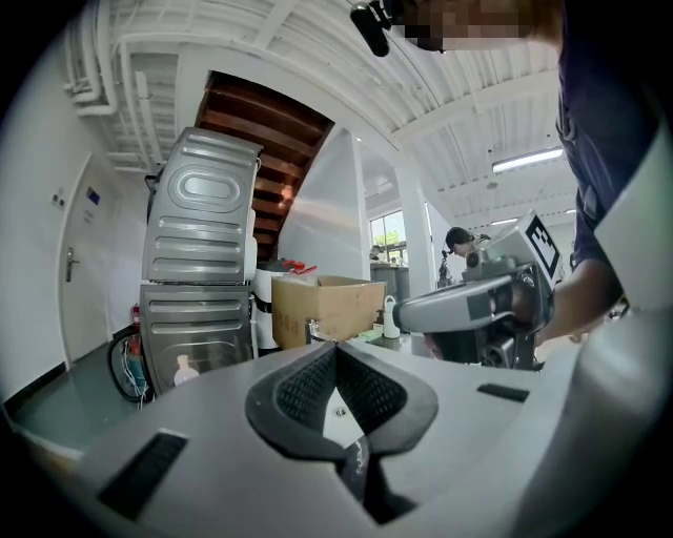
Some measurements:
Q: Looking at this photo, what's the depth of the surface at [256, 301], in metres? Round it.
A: 1.4 m
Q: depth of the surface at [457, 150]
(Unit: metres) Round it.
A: 1.6 m
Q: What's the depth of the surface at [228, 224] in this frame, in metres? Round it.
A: 0.7 m
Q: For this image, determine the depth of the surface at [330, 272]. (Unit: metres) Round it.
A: 1.5 m
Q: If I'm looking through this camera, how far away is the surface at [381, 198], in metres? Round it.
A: 3.2 m
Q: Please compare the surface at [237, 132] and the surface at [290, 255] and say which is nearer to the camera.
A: The surface at [237, 132]
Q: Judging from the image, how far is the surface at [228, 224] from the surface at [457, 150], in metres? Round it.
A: 2.9 m
